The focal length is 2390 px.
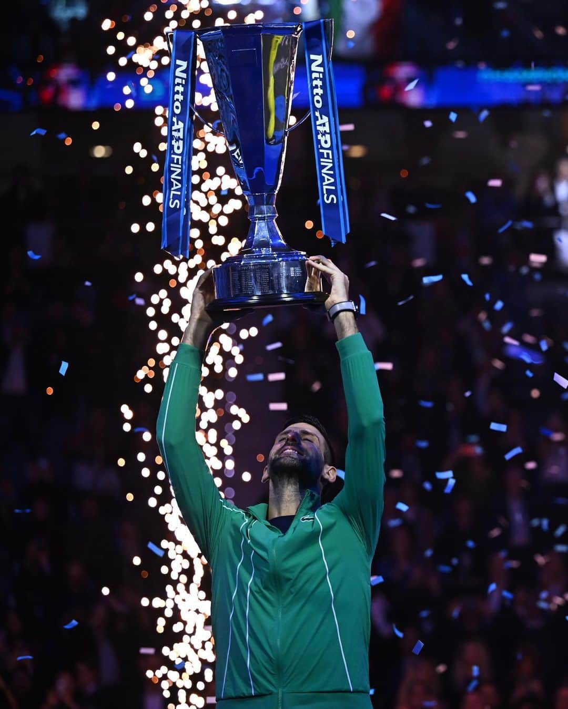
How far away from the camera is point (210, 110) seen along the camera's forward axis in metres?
11.0

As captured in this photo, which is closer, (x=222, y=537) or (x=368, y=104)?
(x=222, y=537)

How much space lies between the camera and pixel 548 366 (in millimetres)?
14414

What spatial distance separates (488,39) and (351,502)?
11069 mm

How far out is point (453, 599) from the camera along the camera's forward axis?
12.2 meters

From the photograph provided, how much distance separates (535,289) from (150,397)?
3.92 metres

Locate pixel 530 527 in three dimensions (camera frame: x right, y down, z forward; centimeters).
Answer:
(135, 95, 1302)

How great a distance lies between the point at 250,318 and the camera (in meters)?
12.6

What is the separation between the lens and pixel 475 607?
12.2 m

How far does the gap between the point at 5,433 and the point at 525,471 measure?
9.75 ft

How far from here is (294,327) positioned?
43.2ft

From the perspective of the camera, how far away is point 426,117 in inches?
666

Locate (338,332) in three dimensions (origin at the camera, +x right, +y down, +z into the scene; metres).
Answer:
(0.13, -0.05, 5.82)

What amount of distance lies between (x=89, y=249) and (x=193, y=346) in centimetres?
822

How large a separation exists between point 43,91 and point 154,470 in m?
3.22

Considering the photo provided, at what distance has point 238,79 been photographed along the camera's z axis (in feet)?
19.8

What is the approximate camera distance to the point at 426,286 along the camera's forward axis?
46.2ft

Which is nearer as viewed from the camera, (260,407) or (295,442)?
(295,442)

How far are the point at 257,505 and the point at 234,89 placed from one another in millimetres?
1063

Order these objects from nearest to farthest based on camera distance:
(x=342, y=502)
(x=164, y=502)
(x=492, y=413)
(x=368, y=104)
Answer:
(x=342, y=502) → (x=164, y=502) → (x=492, y=413) → (x=368, y=104)

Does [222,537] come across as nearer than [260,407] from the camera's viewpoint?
Yes

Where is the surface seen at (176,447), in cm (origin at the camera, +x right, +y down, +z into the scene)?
(-27, 23, 598)

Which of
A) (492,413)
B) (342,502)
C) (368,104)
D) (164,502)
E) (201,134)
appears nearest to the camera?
(342,502)
